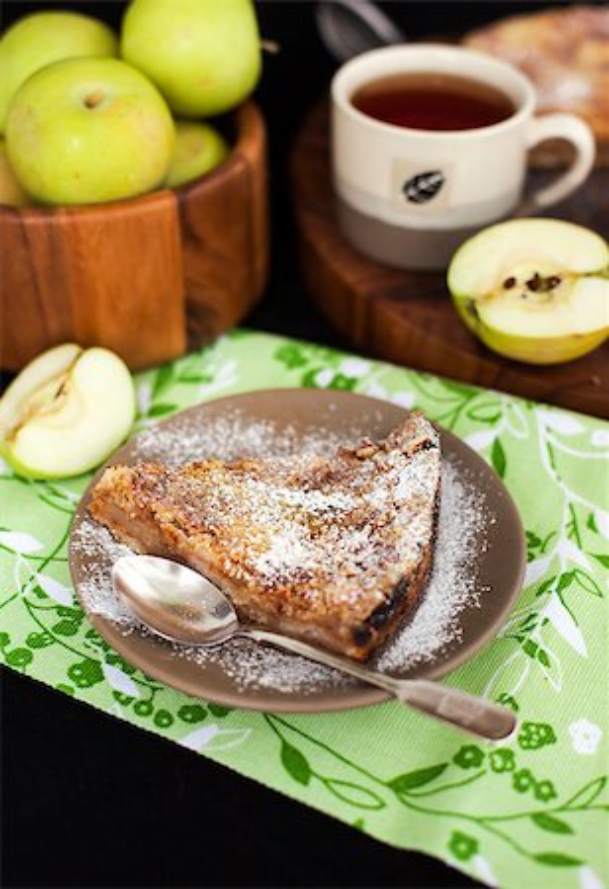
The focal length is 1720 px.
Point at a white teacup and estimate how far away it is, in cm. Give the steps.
Location: (439, 159)
Edge pixels: (335, 182), (588, 127)
Apparent size = √((588 − 335)² + (182 − 127)²) = 259 px
True size ≈ 11.5 cm
Depth = focal length × true size ÷ apparent size = 1720 × 11.5 ÷ 259 = 76.4 cm
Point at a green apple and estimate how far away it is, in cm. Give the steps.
Location: (89, 133)
Edge pixels: (6, 133), (174, 133)
Apparent size = 174 − 6 = 168 px
True size ≈ 6.8 cm
Depth = focal length × true size ÷ apparent size = 1720 × 6.8 ÷ 168 = 69.6 cm
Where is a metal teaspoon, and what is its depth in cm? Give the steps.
Location: (220, 623)
Edge pixels: (113, 575), (513, 729)
Apparent size = √((513 − 113)² + (729 − 575)²) = 429 px
True size ≈ 15.1 cm
Depth = focal length × true size ÷ apparent size = 1720 × 15.1 ÷ 429 = 60.5 cm
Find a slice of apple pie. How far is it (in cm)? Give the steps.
Location: (295, 532)
Edge pixels: (89, 508), (434, 540)
Apparent size = √((434 − 89)² + (540 − 508)²) = 346 px
True size ≈ 12.6 cm
Depth = focal length × true size ÷ apparent size = 1720 × 12.6 ÷ 346 = 62.6 cm
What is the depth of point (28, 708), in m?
0.608
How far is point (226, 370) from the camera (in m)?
0.755
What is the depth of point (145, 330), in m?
0.740
